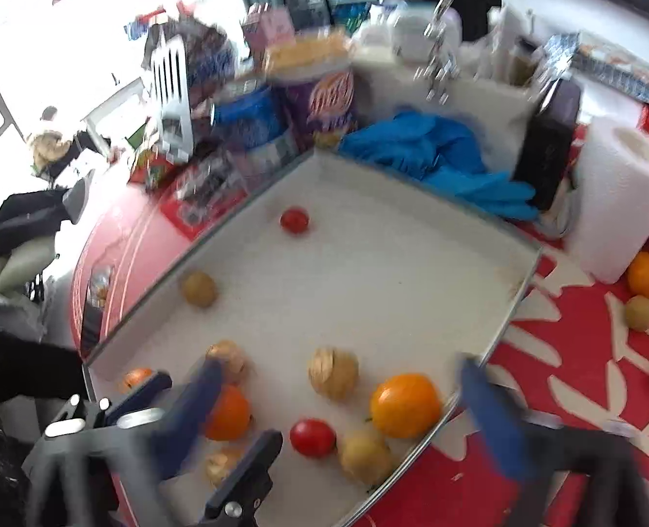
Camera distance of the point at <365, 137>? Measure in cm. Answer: 24.3 cm
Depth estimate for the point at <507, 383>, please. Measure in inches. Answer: 5.5 in
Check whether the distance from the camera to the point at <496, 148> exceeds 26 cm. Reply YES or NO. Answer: NO
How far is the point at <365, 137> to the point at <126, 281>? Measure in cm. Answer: 28.4 cm
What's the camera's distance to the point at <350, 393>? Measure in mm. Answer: 161 mm
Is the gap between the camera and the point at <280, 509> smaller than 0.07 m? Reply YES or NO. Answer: NO
